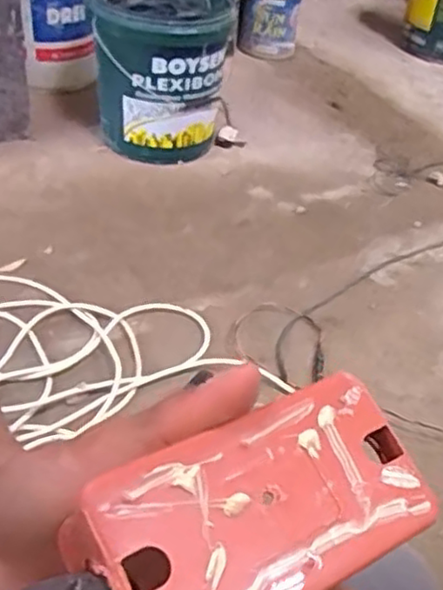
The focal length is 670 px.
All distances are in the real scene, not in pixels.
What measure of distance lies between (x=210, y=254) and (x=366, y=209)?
0.42 m

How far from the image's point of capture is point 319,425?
205mm

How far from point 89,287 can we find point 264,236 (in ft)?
1.24

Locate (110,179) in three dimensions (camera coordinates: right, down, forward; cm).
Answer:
(-23.5, -24.2, 147.0)

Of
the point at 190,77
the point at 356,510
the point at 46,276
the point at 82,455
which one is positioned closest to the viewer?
the point at 356,510

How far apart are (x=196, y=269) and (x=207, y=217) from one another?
0.19 metres

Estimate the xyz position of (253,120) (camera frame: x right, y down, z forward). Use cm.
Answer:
(8.3, -44.0, 175.4)

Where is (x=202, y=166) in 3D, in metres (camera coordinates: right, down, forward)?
(-0.042, -0.286, 1.548)

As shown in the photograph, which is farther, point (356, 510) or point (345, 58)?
point (345, 58)

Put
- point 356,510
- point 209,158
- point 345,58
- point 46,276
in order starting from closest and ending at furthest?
point 356,510, point 46,276, point 209,158, point 345,58

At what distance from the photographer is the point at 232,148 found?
1.61 m

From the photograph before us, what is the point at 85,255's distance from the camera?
1.24 m

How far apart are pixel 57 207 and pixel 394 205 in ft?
2.40

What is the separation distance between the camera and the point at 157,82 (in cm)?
141.5

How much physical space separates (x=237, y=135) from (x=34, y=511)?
1.55m

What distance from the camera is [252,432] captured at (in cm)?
19.6

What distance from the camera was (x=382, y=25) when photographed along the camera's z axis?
2.32 meters

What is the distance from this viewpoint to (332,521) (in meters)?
0.19

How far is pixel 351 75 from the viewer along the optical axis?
2.05 meters

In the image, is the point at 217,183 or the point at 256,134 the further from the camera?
the point at 256,134

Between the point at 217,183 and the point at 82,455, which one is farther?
the point at 217,183

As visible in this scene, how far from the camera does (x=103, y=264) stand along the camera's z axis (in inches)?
48.08
